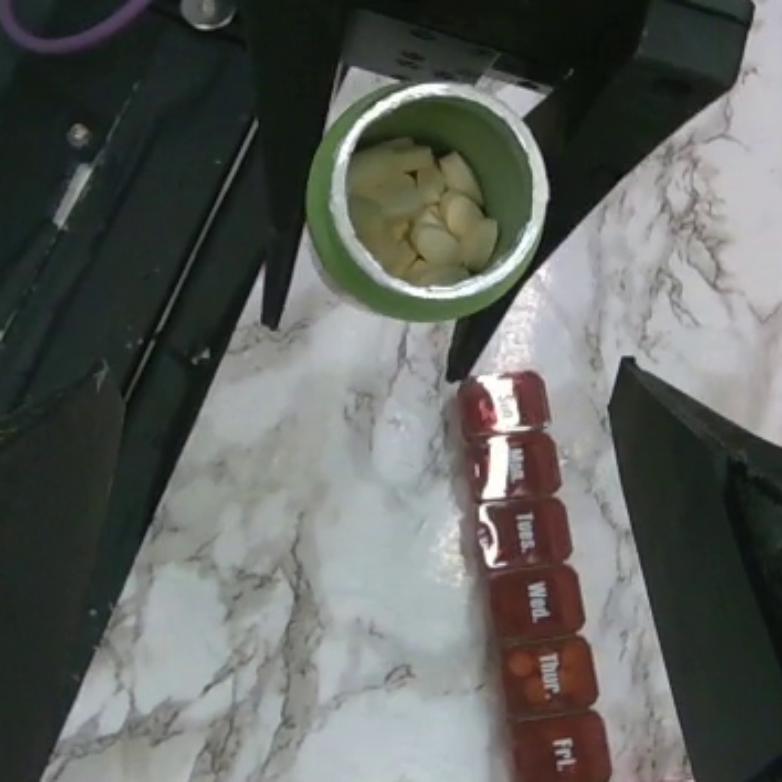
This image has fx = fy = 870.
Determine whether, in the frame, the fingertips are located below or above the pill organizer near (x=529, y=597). above
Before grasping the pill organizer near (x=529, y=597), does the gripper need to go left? nope
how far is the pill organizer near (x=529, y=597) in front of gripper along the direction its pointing 5.1 centimeters
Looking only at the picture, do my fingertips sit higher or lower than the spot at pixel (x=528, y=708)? higher
